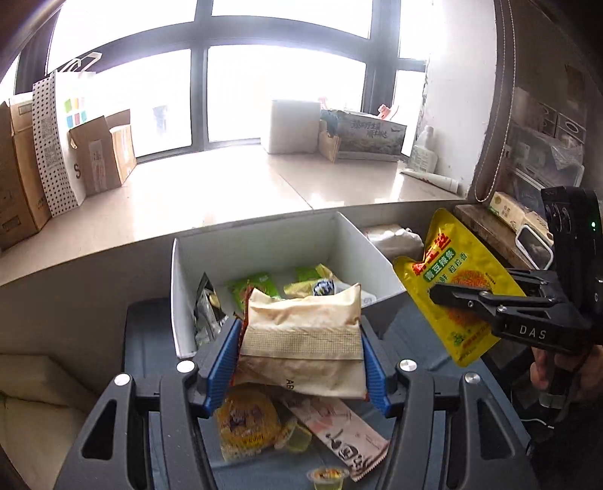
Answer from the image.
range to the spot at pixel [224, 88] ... 62.4 centimeters
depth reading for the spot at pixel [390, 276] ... 31.0 centimeters
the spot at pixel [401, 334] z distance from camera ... 35.7 centimeters
